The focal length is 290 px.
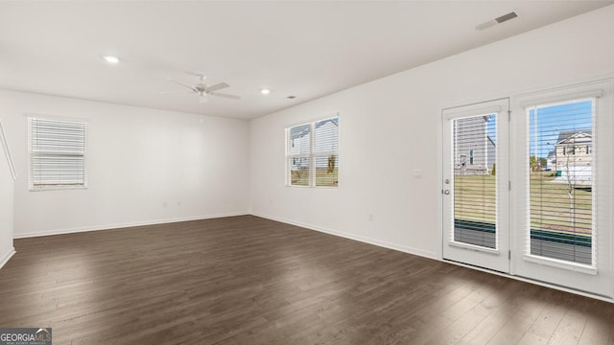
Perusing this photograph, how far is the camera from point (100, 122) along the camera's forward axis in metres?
5.98

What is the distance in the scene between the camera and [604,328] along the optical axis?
2.18 m

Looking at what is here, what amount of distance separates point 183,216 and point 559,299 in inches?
273

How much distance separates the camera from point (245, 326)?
7.21ft

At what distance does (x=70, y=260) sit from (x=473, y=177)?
208 inches

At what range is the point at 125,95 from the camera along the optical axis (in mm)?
5488

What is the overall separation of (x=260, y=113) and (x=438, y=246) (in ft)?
16.8

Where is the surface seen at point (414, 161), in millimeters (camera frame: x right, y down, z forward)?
(1533, -157, 4117)

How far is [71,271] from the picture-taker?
11.1 ft

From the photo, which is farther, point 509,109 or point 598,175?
point 509,109

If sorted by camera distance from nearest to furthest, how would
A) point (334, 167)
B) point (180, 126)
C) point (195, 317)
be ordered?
point (195, 317) < point (334, 167) < point (180, 126)

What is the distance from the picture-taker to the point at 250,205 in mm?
8164

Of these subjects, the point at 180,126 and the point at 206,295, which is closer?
the point at 206,295

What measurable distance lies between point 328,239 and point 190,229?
292 cm

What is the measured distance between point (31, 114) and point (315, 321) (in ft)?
20.9

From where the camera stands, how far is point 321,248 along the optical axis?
442 cm

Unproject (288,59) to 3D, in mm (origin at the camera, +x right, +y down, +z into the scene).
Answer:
(-246, -1485, 3818)

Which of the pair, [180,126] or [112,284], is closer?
[112,284]

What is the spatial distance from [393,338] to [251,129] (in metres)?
6.86

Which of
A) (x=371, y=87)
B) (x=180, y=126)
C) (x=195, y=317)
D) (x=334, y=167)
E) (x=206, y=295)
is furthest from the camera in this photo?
(x=180, y=126)

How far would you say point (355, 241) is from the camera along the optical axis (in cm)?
484

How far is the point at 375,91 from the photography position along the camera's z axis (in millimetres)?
4672

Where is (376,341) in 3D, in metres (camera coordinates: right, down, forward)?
(0.48, 1.17, 2.00)
